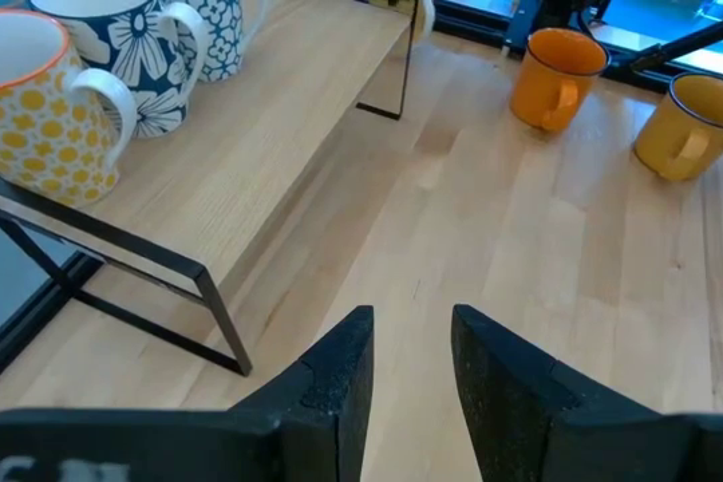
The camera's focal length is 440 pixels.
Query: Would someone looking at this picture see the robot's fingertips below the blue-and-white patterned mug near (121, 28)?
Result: yes
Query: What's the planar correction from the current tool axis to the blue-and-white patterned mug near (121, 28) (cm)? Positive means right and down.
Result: -17.4, -9.3
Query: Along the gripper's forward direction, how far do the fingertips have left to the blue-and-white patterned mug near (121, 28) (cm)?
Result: 21.5
